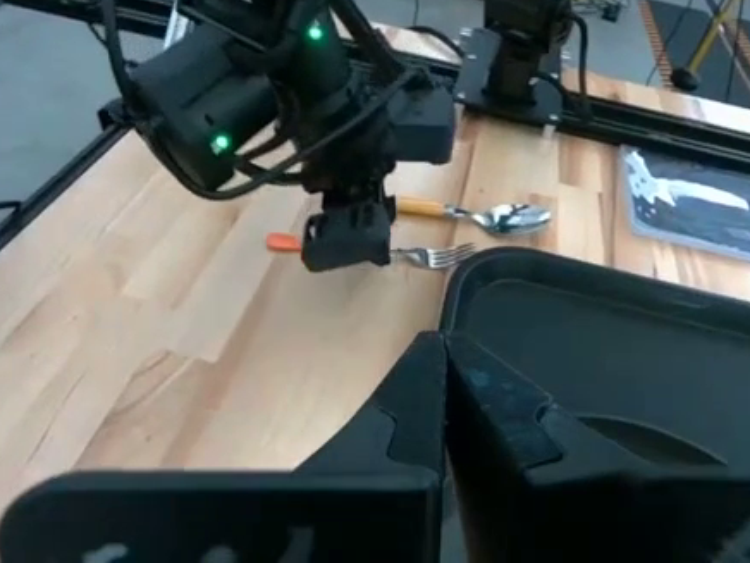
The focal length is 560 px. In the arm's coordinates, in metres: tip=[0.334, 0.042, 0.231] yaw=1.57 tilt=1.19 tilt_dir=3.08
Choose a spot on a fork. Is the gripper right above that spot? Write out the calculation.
Fork: pixel (424, 257)
Spot straight below the gripper: below the image
Offset right in the image: about 0.051 m
Offset up in the image: about 0.294 m
Image right, in the arm's axes = (cos(yaw), sin(yaw)) = (cos(1.57), sin(1.57)) = (0.001, 1.000)
Image up, in the arm's axes = (-sin(yaw), cos(yaw)) = (-1.000, 0.001)
Move = offset right * image right + offset up * image up = 0.051 * (0.001, 1.000) + 0.294 * (-1.000, 0.001) = (-0.294, 0.051) m
Target = tip + move = (0.334, 0.042) + (-0.294, 0.051) = (0.040, 0.093) m
Distance to move = sqrt((-0.294)^2 + 0.051^2) = 0.298 m
Lined up (within 0.02 m)? 0.298 >= 0.02, so no
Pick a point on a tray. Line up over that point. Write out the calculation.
Tray: pixel (656, 357)
Spot straight below the gripper: below the image
Offset right in the image: about 0.238 m
Offset up in the image: about 0.205 m
Image right, in the arm's axes = (cos(yaw), sin(yaw)) = (cos(1.57), sin(1.57)) = (0.001, 1.000)
Image up, in the arm's axes = (-sin(yaw), cos(yaw)) = (-1.000, 0.001)
Move = offset right * image right + offset up * image up = 0.238 * (0.001, 1.000) + 0.205 * (-1.000, 0.001) = (-0.205, 0.238) m
Target = tip + move = (0.334, 0.042) + (-0.205, 0.238) = (0.129, 0.280) m
Distance to move = sqrt((-0.205)^2 + 0.238^2) = 0.314 m
Lined up before moving (within 0.02 m)? 0.314 >= 0.02, so no
